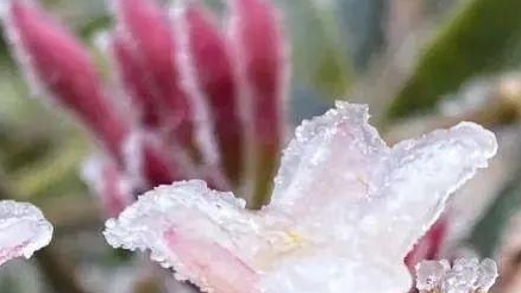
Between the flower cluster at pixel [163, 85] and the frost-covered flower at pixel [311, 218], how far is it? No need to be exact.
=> Roughly 37 mm.
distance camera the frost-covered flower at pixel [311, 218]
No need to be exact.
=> Roughly 59 mm.
